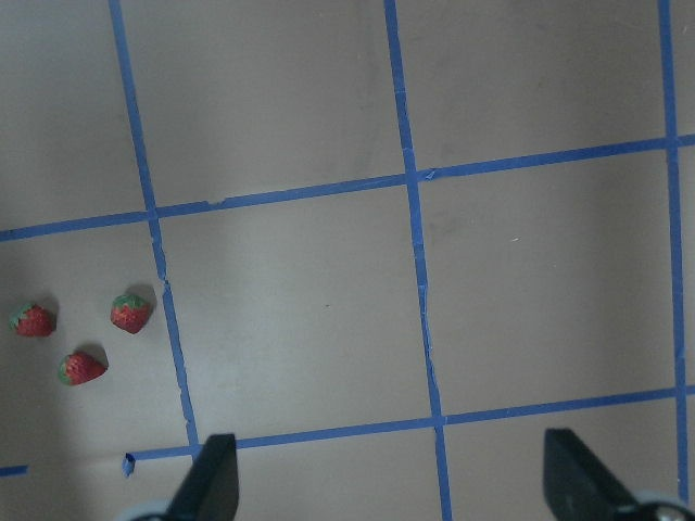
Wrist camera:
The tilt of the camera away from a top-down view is 8 deg.
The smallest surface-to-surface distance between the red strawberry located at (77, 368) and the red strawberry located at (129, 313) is 5 cm.
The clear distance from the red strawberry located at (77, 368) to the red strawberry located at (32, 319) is 3 cm.
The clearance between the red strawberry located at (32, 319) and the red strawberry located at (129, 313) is 7 cm.
